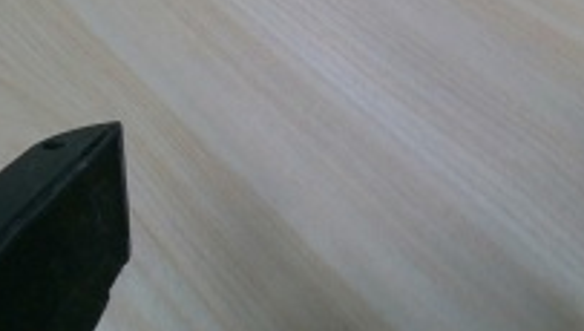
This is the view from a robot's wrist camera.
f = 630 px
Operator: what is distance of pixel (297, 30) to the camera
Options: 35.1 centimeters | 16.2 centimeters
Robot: 16.2 centimeters
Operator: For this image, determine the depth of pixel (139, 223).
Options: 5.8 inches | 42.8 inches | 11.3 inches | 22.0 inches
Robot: 5.8 inches
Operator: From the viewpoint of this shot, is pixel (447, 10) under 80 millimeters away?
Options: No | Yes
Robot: No
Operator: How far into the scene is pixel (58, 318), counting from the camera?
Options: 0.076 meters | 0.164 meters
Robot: 0.076 meters
